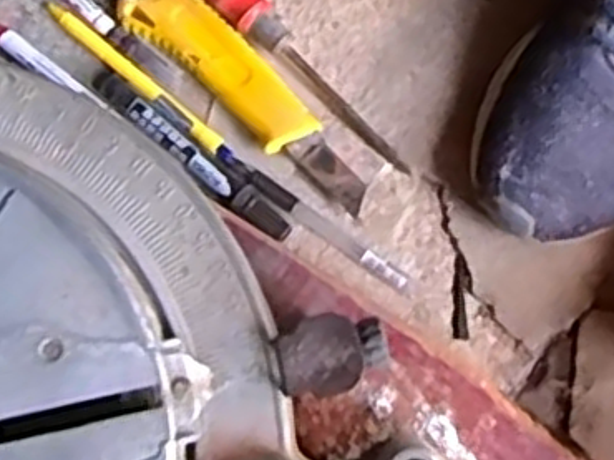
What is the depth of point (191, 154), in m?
0.533
